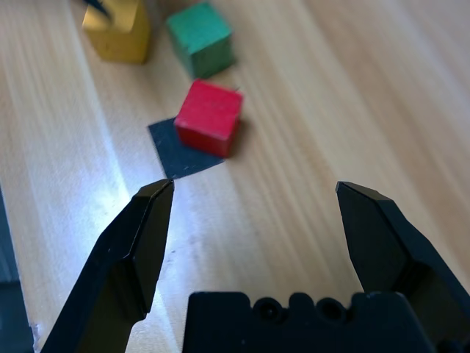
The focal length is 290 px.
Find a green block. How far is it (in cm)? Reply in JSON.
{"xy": [200, 32], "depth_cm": 22.8}
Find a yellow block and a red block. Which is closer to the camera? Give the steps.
Yellow block: pixel (121, 40), depth ≈ 23.5 cm
Red block: pixel (208, 119), depth ≈ 20.6 cm
Depths: 20.6 < 23.5
Answer: red block
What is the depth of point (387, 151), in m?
0.240
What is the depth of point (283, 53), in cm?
26.7
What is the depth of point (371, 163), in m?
0.237
